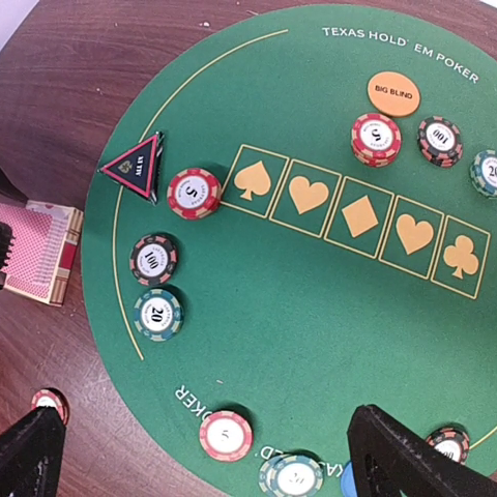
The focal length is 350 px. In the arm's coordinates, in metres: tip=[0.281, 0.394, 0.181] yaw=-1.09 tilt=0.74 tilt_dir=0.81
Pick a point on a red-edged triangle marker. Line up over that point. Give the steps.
Red-edged triangle marker: pixel (135, 170)
Going straight down, the gripper lands at: (269, 377)
Gap right in the picture ≈ -0.104 m
Gap up in the picture ≈ 0.175 m
Picture right, in the arm's axes = (cos(yaw), sin(yaw)) = (cos(-1.09), sin(-1.09)) = (0.462, -0.887)
Picture up, in the arm's axes = (-sin(yaw), cos(yaw)) = (0.887, 0.462)
Move = gap right × picture right + gap up × picture up = -0.104 × (0.462, -0.887) + 0.175 × (0.887, 0.462) = (0.107, 0.173) m
Target = tip + move = (0.281, 0.394) + (0.107, 0.173) = (0.388, 0.567) m
Length of the move = √(0.107² + 0.173²) = 0.203 m
Already lined up (within 0.02 m)? 0.203 ≥ 0.02, so no
